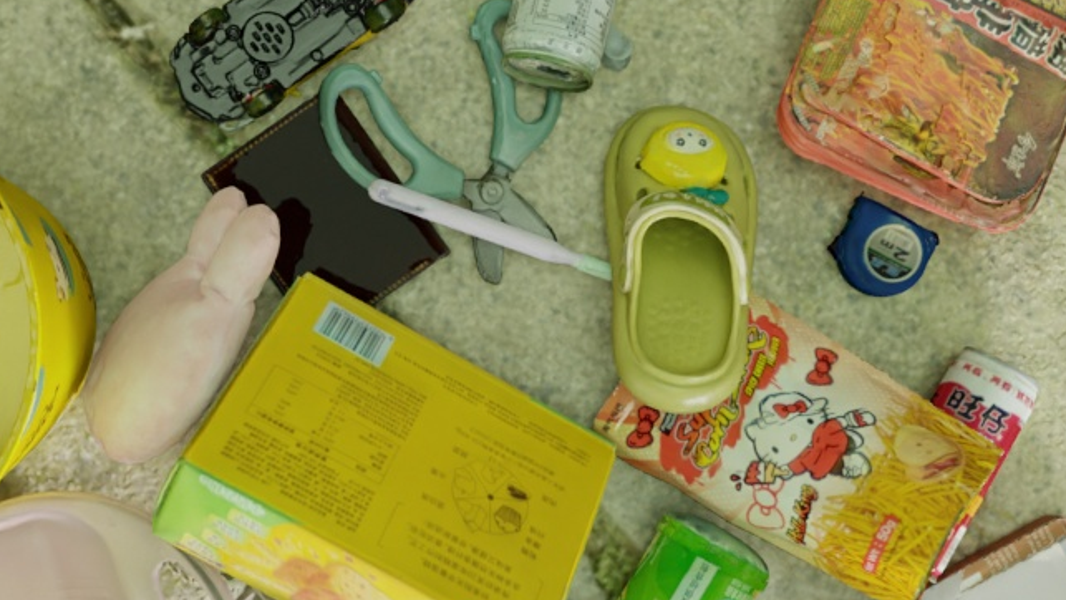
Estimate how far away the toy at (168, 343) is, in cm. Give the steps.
Edge pixels: (265, 206), (105, 453)
Real span across the line of sight ≈ 16.2 cm
Span in the image = √((265 − 105)² + (453 − 206)²) = 294 px
Focal length ≈ 1520 px
Distance = focal length × real span ÷ span in the image = 1520 × 16.2 ÷ 294 = 83.8 cm
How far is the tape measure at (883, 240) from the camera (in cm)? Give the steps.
Edge pixels: (838, 232), (921, 277)
Real span across the line of sight ≈ 5.7 cm
Span in the image = √((921 − 838)² + (277 − 232)²) = 94 px
Distance = focal length × real span ÷ span in the image = 1520 × 5.7 ÷ 94 = 92.2 cm
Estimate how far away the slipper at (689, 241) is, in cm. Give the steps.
Edge pixels: (679, 105), (679, 414)
Real span across the line of sight ≈ 17.4 cm
Span in the image = 414 − 105 = 309 px
Distance = focal length × real span ÷ span in the image = 1520 × 17.4 ÷ 309 = 85.6 cm
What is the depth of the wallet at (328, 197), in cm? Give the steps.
Edge pixels: (267, 126), (386, 297)
Real span across the line of sight ≈ 12.2 cm
Span in the image = √((386 − 267)² + (297 − 126)²) = 208 px
Distance = focal length × real span ÷ span in the image = 1520 × 12.2 ÷ 208 = 89.2 cm
